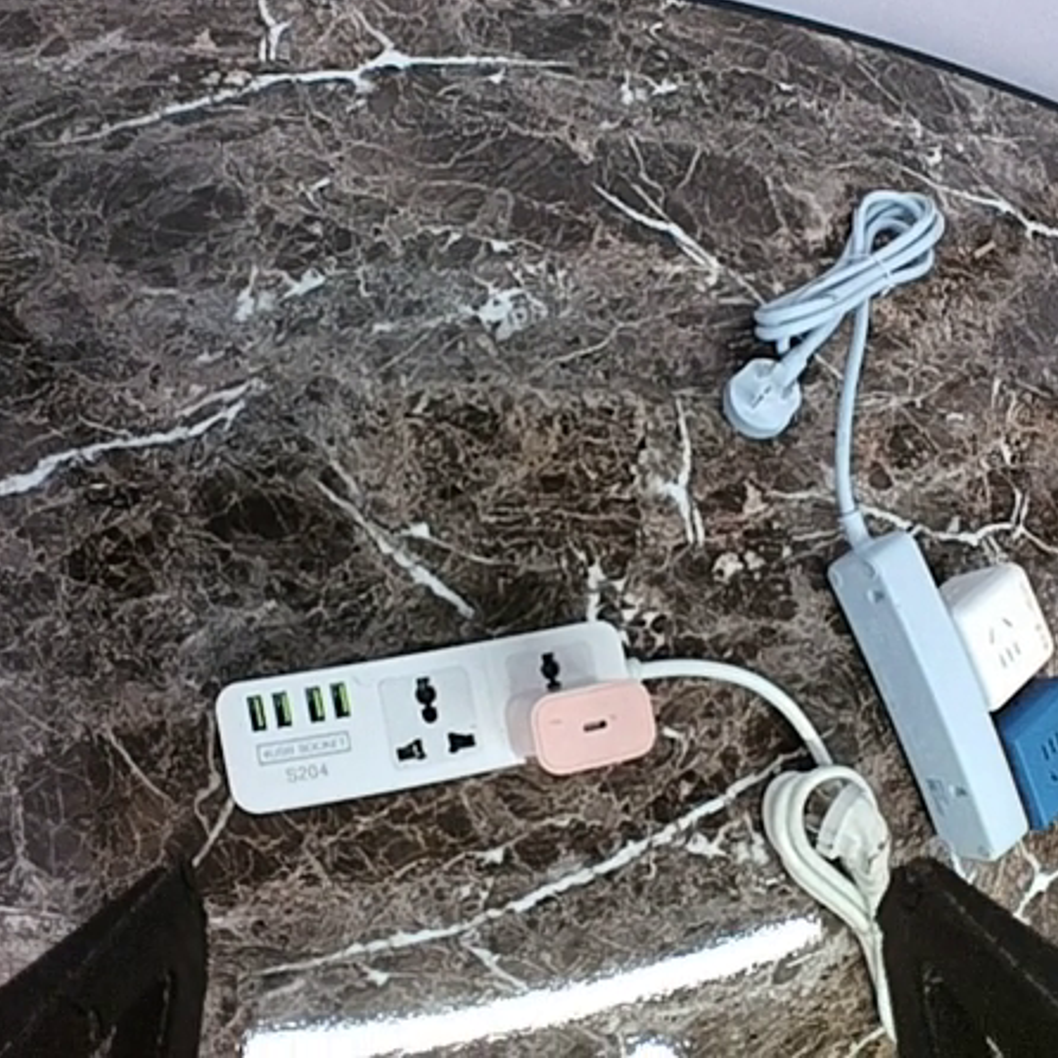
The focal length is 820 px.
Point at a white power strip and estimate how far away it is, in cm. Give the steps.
Location: (416, 719)
Edge pixels: (415, 656), (436, 782)
Span in the image = sqrt((436 - 415)**2 + (782 - 656)**2) = 128 px
True span ~ 4.8 cm
Depth = focal length * true span / span in the image = 820 * 4.8 / 128 = 30.8 cm
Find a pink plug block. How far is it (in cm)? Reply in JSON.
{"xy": [589, 727], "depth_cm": 26.5}
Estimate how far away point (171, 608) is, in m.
0.303
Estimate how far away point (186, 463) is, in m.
0.318
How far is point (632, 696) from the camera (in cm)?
27.0
